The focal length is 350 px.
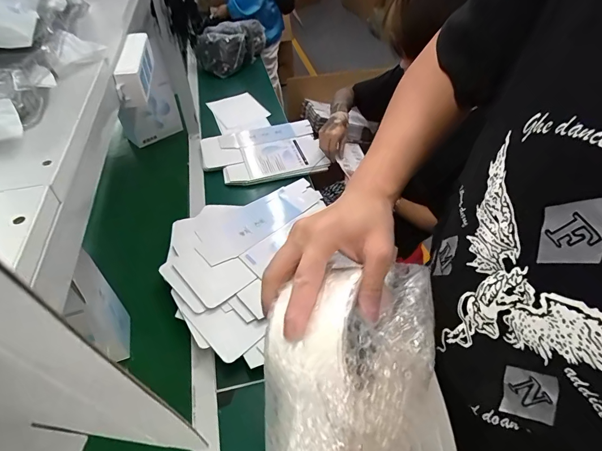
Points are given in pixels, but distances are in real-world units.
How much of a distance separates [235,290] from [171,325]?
167mm

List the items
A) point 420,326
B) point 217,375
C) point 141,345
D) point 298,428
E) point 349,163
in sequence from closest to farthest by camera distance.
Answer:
point 298,428 → point 420,326 → point 217,375 → point 141,345 → point 349,163

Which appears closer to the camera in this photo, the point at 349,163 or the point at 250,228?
the point at 250,228

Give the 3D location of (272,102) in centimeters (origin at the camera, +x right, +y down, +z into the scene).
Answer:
(-13.2, -58.1, 165.6)

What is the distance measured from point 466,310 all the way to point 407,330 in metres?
0.05

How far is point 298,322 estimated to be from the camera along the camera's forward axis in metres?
0.28

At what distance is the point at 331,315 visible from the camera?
280 millimetres

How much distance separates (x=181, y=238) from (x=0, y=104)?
0.49 metres

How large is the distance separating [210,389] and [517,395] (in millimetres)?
487

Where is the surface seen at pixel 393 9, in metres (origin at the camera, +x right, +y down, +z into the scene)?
(0.190, -0.445, 0.724)

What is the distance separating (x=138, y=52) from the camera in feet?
2.04

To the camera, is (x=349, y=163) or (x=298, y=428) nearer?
(x=298, y=428)

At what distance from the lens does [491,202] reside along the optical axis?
0.854 feet

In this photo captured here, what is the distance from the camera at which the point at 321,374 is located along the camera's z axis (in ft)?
0.84

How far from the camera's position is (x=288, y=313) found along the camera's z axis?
0.28m

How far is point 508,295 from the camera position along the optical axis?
25.2 centimetres

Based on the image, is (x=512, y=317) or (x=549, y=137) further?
(x=512, y=317)

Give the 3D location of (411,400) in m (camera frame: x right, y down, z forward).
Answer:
(0.090, 0.142, 0.285)

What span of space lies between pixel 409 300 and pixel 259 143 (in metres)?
0.86

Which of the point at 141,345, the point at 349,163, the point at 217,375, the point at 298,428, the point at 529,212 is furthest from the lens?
the point at 349,163

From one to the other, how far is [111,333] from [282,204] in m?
0.43

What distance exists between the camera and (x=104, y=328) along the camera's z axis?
22.99 inches

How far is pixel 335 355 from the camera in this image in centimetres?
26.1
